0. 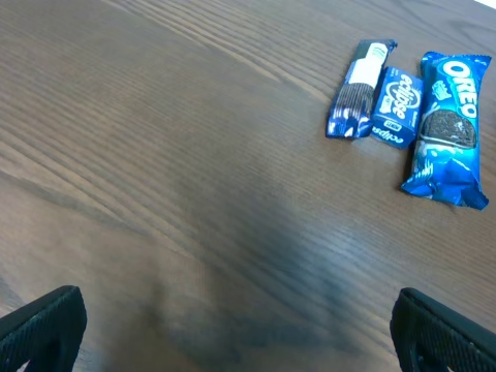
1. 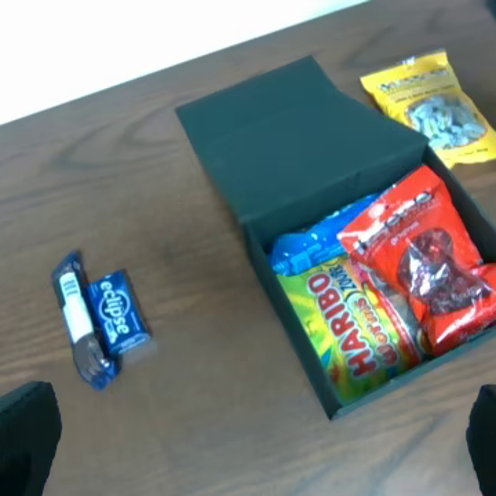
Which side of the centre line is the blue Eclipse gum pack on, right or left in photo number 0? right
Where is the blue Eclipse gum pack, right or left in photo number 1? left
